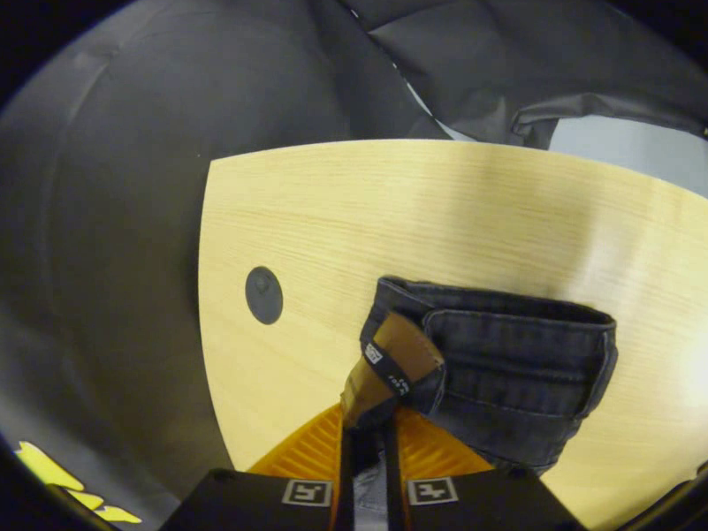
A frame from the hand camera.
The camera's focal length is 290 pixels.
1. the spot at (369, 110) or the spot at (179, 289) nearer to camera
spot at (179, 289)
2. From the spot at (179, 289), how far is the spot at (468, 96)? (in millimeters)
762
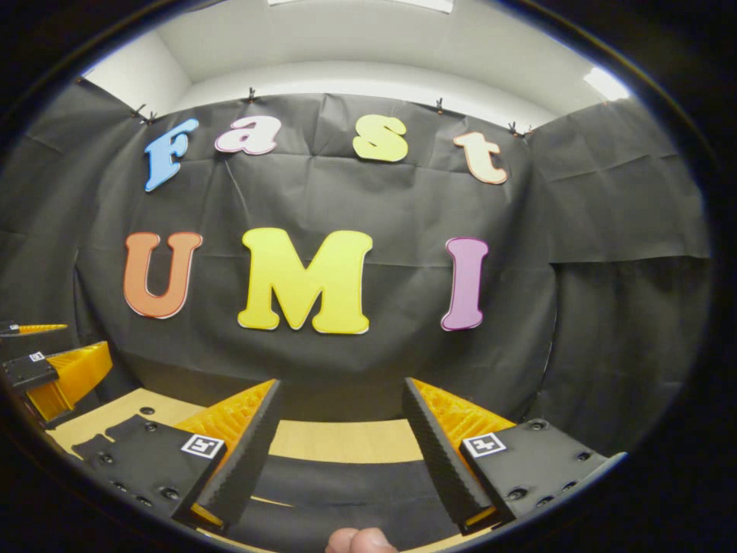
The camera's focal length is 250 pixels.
3. From the spot at (379, 227), how far is the spot at (305, 262)? (in millimeters)
256
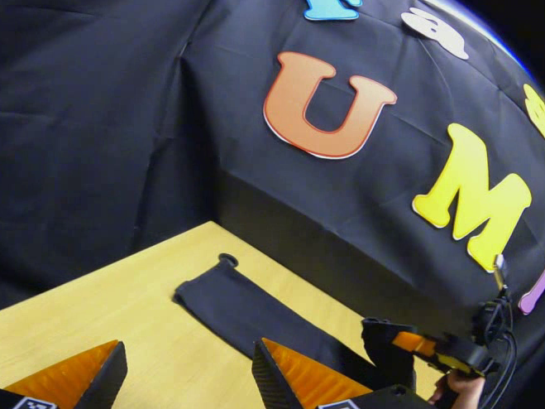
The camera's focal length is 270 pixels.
4. From the spot at (398, 218), how far is the spot at (389, 161)? (in millimeters)
152
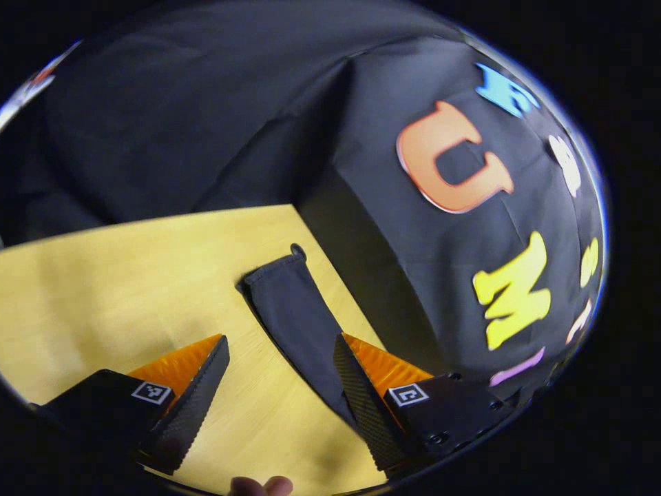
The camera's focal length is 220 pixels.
5. From the spot at (228, 229), how far is the spot at (279, 219)? (in millimeters)
194
